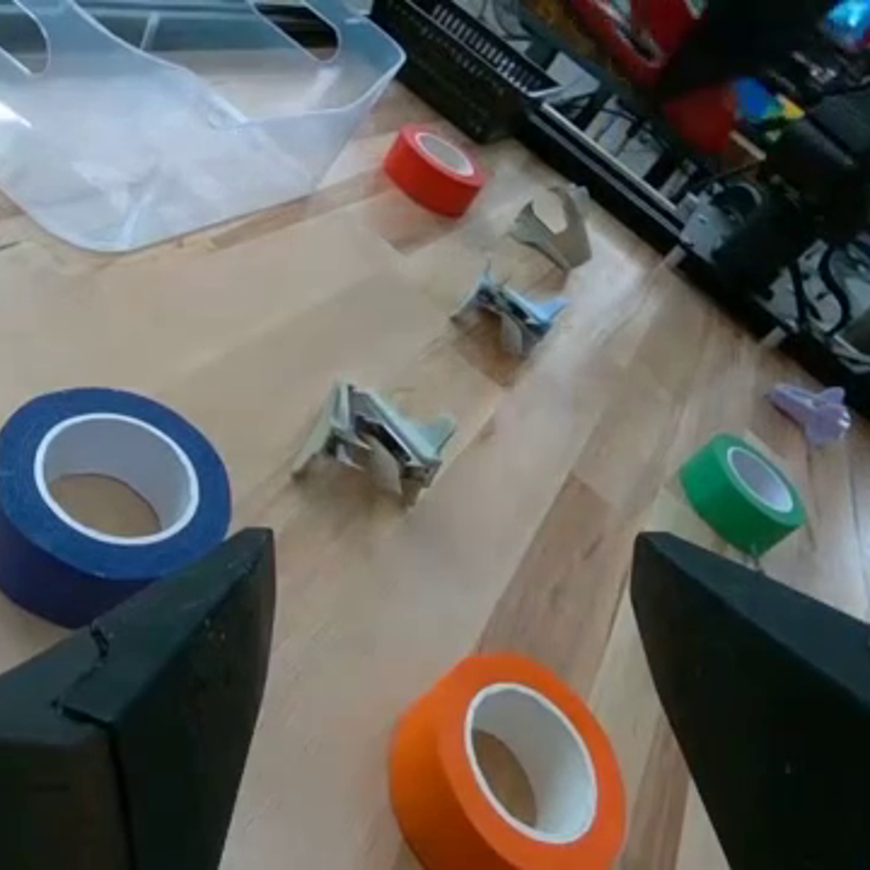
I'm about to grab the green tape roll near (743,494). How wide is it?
The width across the green tape roll near (743,494) works out to 5.9 centimetres.
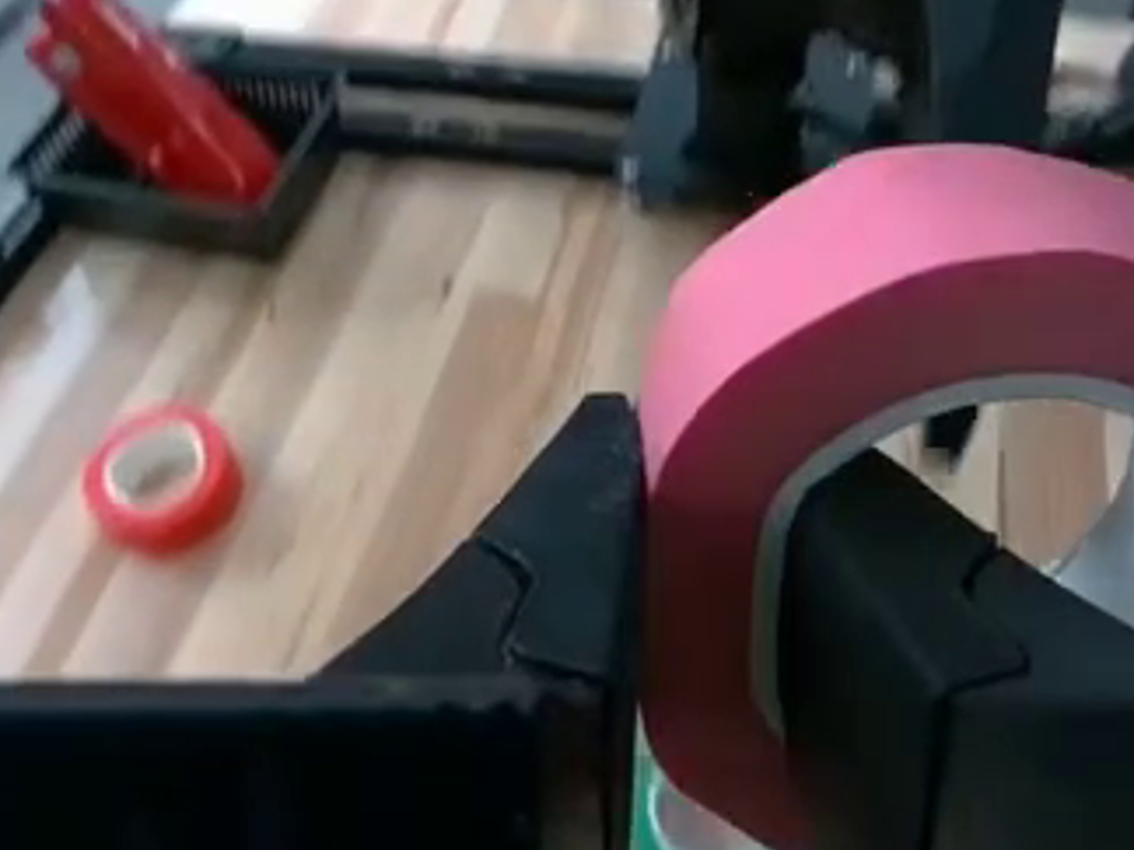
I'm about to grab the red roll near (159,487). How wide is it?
The width across the red roll near (159,487) works out to 6.2 centimetres.
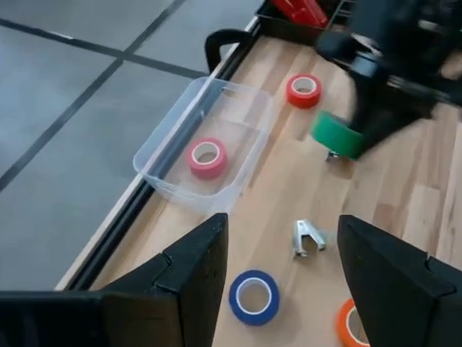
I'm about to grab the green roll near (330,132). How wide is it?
The width across the green roll near (330,132) works out to 2.8 centimetres.
